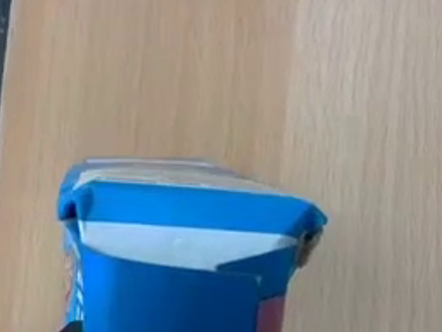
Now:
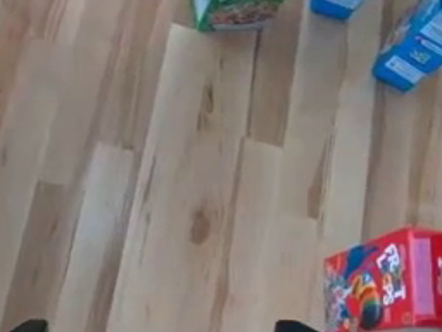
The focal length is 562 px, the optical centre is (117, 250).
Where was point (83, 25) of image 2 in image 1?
out of view
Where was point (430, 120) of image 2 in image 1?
out of view
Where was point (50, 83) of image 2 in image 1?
out of view
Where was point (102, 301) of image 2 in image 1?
out of view
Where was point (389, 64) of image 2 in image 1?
out of view
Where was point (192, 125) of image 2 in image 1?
out of view
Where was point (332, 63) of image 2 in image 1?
out of view
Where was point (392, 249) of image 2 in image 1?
out of view
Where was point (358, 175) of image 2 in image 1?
out of view
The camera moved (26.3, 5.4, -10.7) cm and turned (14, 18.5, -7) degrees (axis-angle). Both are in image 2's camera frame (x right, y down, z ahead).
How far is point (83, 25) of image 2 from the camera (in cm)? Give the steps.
Match in image 1: out of view, so can't triangulate
Depth ≈ 54.2 cm
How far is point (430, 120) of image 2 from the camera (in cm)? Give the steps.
Match in image 1: out of view, so can't triangulate
Depth ≈ 57.6 cm
